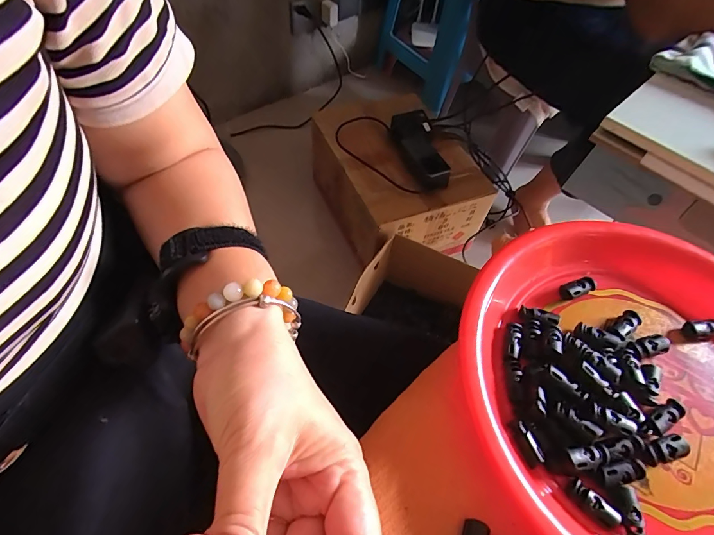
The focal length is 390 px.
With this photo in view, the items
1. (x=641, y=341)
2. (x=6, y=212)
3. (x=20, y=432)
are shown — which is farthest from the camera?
(x=641, y=341)

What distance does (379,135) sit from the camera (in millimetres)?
865

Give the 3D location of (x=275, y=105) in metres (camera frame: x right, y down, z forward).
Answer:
(-0.262, -0.523, 1.245)

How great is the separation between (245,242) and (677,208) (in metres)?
0.54

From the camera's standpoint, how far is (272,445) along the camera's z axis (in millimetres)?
156

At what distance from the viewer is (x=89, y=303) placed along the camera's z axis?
0.756 feet

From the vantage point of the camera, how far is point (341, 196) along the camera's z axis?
86.4cm

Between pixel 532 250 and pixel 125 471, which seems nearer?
pixel 125 471

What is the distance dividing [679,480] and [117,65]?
1.286 ft

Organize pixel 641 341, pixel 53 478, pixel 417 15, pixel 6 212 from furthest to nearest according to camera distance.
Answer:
1. pixel 417 15
2. pixel 641 341
3. pixel 53 478
4. pixel 6 212

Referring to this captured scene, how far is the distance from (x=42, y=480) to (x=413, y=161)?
0.73 meters

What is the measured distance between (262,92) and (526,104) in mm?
806

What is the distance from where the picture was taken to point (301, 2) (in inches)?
41.42

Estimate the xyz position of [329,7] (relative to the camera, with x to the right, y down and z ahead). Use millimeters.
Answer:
(-77, -736, 1091)

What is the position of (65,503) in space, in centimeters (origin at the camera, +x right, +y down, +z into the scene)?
(-17.1, 13.9, 22.6)

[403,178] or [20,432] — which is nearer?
[20,432]

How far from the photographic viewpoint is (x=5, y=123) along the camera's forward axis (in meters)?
0.13

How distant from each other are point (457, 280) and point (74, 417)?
63.3 cm

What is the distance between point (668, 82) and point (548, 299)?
400 millimetres

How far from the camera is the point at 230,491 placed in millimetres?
144

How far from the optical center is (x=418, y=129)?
860mm

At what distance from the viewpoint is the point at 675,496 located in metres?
0.23
